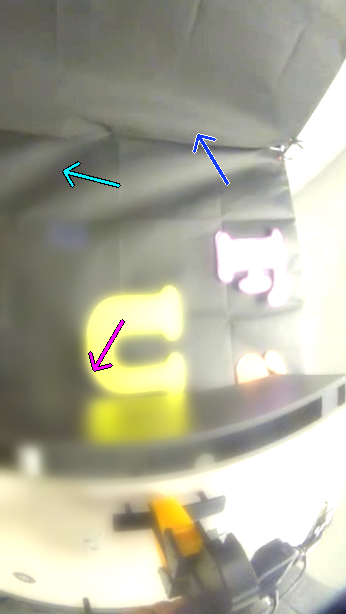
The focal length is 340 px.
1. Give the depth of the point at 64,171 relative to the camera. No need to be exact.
Close to 0.92 m.
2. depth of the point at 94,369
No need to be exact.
It's 0.95 m away.
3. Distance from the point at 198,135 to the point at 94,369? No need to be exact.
Approximately 0.87 m.
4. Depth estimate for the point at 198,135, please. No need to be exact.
The depth is 1.04 m.
